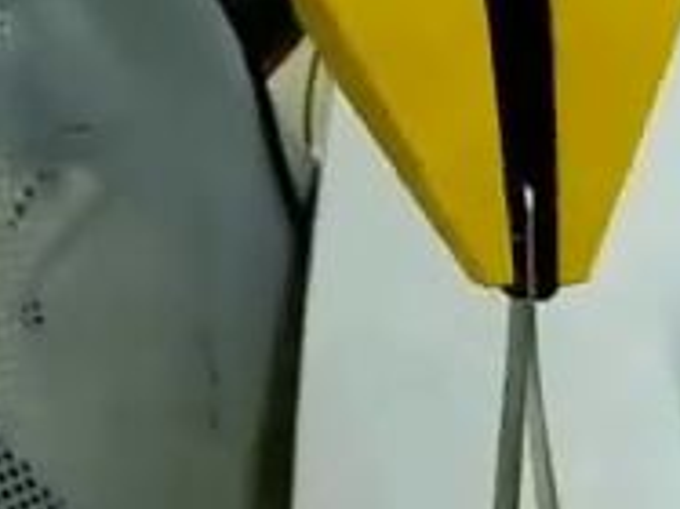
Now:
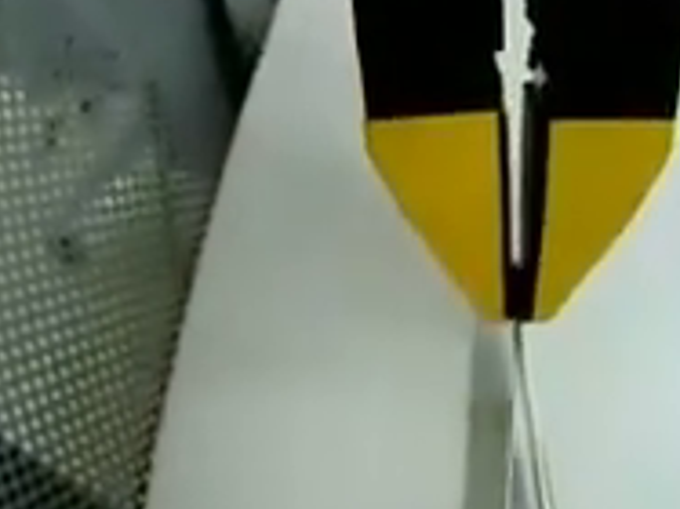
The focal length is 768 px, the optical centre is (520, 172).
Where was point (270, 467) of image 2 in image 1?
out of view
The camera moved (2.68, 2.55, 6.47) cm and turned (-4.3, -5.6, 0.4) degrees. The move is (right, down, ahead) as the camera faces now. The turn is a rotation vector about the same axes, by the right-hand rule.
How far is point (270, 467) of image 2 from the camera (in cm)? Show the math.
Same point in image 1: out of view, so can't triangulate
Depth: about 12.8 cm
